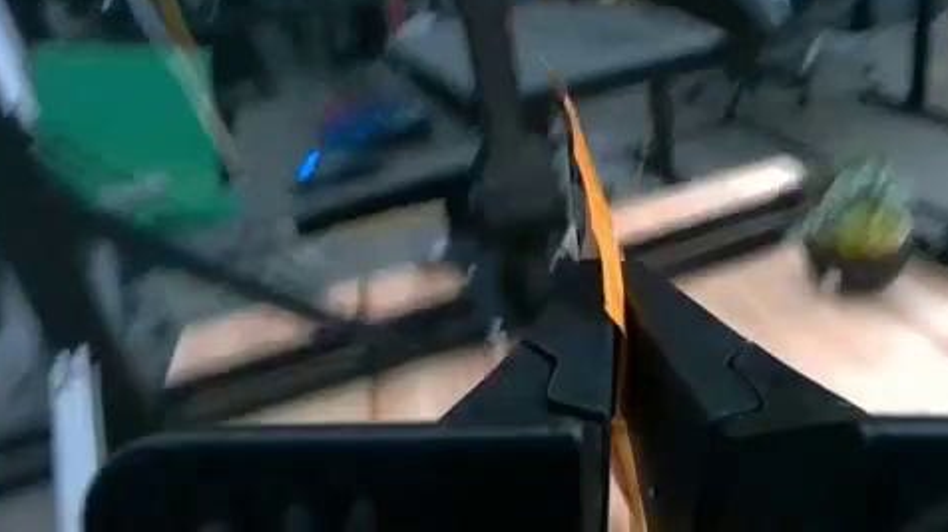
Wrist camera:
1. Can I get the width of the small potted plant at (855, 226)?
~9.2 centimetres
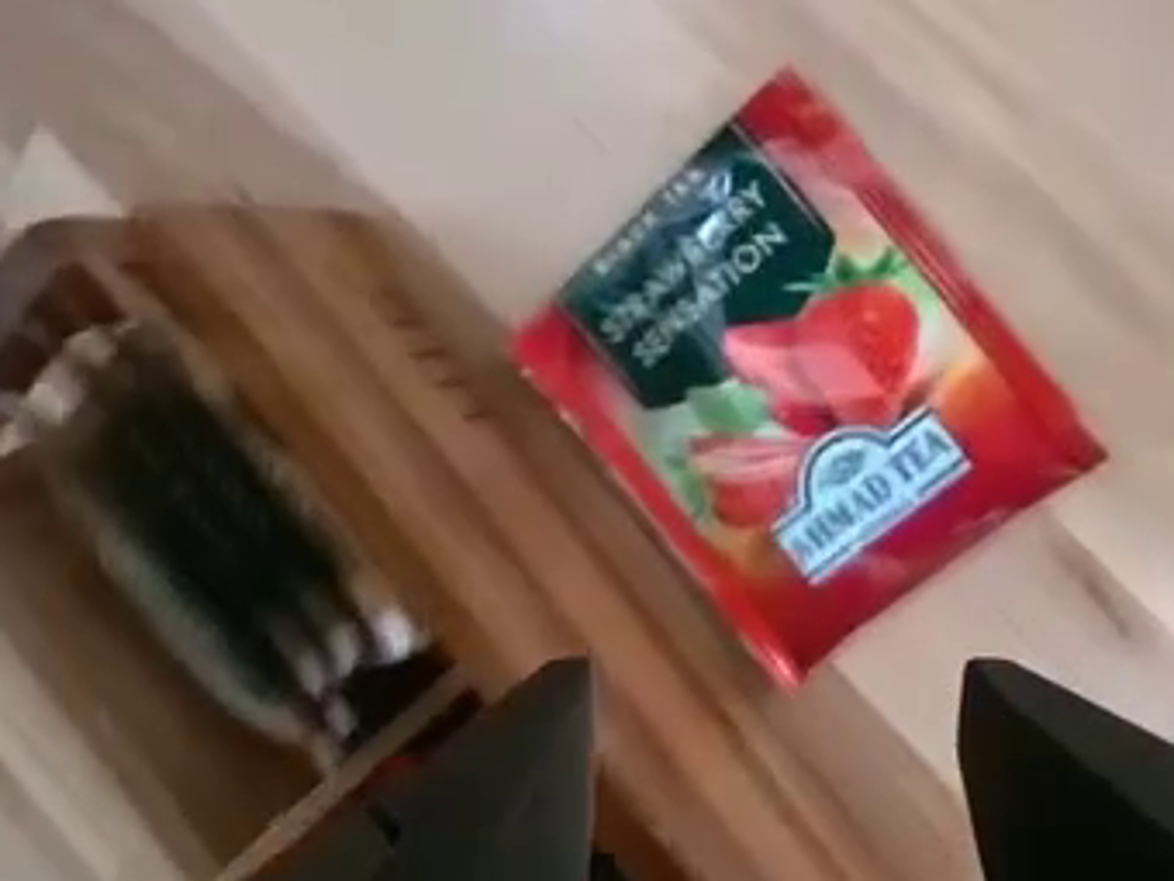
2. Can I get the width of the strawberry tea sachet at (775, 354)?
~6.6 centimetres
